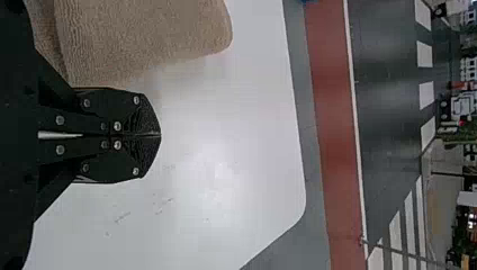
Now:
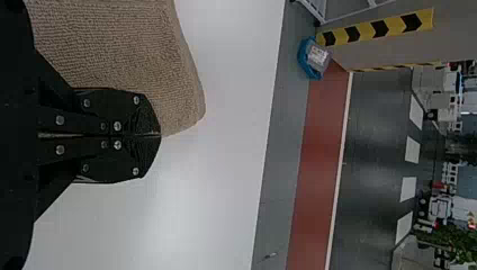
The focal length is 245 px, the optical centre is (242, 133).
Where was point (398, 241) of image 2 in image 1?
[425, 147]
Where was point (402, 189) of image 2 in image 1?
[420, 97]
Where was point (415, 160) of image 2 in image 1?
[429, 64]
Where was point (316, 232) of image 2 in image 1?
[344, 152]
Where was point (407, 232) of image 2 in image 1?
[432, 137]
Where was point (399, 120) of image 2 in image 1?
[405, 26]
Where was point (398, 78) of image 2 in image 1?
out of view
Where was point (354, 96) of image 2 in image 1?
[353, 10]
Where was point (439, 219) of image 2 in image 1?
[463, 117]
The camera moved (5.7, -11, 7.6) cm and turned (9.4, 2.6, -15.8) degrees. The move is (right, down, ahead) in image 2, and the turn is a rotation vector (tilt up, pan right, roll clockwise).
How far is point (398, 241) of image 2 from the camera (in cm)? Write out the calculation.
In image 1: (425, 147)
Lens distortion: small
With the camera's turn undone = (425, 147) rotated by (-9.4, -2.6, 15.8) degrees = (399, 235)
Disparity in y = 235 − 241 = -6 px, too small to triangulate
Depth ≈ 568.2 cm
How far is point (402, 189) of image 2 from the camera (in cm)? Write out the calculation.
In image 1: (420, 97)
Lens distortion: small
With the camera's turn undone = (420, 97) rotated by (-9.4, -2.6, 15.8) degrees = (402, 184)
Disparity in y = 184 − 189 = -5 px, too small to triangulate
Depth ≈ 547.9 cm
